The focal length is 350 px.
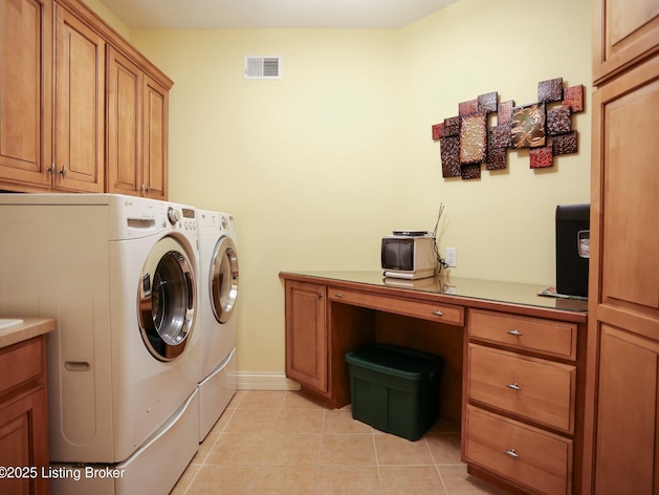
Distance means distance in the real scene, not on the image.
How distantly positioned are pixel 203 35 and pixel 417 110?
1.68 meters

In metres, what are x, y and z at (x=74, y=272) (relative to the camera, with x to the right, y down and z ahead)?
(-0.90, 0.09, 1.25)

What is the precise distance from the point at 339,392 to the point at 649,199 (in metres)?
1.97

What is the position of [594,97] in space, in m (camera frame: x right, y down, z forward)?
(0.93, -0.53, 1.24)

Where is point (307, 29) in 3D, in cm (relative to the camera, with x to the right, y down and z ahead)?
(-16, -161, 261)

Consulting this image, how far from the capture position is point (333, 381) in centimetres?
233

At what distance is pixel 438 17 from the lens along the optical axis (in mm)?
2353

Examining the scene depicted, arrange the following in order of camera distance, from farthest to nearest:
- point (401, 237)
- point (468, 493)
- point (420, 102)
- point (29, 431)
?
point (420, 102)
point (401, 237)
point (468, 493)
point (29, 431)

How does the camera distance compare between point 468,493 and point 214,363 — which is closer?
point 468,493

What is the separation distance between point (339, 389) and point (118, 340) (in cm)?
154

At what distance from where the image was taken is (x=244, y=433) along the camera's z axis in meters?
2.09

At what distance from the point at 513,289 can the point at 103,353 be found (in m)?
1.82

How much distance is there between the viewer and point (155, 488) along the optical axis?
4.74 ft

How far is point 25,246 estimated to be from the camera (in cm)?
126

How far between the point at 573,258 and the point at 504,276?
1.85 feet

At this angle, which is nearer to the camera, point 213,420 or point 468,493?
point 468,493

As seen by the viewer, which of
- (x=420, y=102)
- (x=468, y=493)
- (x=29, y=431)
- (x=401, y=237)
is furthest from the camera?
(x=420, y=102)

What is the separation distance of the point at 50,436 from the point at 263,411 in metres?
1.30

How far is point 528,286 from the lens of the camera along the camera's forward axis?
190 centimetres

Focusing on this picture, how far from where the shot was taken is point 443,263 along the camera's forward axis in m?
2.34

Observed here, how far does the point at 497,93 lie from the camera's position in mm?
2075

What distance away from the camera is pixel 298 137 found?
2.65m
